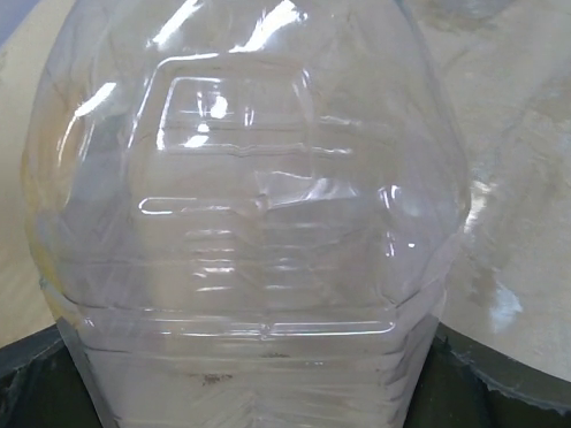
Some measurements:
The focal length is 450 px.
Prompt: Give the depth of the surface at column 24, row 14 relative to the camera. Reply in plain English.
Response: From the look of it, the surface at column 24, row 14 is 51.3 cm from the camera.

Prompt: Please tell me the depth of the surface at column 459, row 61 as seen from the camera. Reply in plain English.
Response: Relative to the camera, the surface at column 459, row 61 sits at a depth of 30.1 cm.

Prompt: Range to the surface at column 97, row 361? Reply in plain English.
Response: The range from the camera to the surface at column 97, row 361 is 9.9 cm.

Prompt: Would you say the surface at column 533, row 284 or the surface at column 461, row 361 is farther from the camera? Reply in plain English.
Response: Given the surface at column 533, row 284 and the surface at column 461, row 361, the farther one from the lens is the surface at column 533, row 284.

